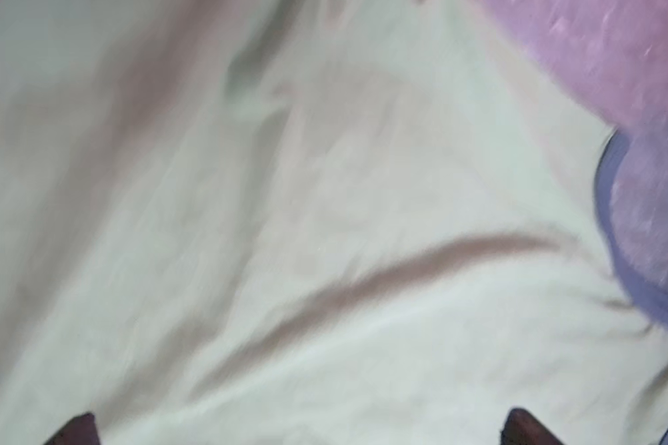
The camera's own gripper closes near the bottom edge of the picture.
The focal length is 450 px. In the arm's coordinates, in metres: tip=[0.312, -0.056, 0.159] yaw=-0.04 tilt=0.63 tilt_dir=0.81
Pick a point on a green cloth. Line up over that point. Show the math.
Green cloth: at (213, 207)
Going straight down, the gripper lands at: (166, 288)
Gap right in the picture ≈ 0.024 m
Gap up in the picture ≈ 0.038 m
Picture right, in the arm's axes = (cos(yaw), sin(yaw)) = (cos(-0.04), sin(-0.04)) = (0.999, -0.040)
Picture up, in the arm's axes = (-sin(yaw), cos(yaw)) = (0.040, 0.999)
Move = gap right × picture right + gap up × picture up = 0.024 × (0.999, -0.040) + 0.038 × (0.040, 0.999) = (0.025, 0.037) m
New position = tip + move = (0.312, -0.056) + (0.025, 0.037) = (0.337, -0.019) m
Distance to move = √(0.025² + 0.037²) = 0.045 m
Lined up before moving (within 0.02 m)? 0.045 ≥ 0.02, so no
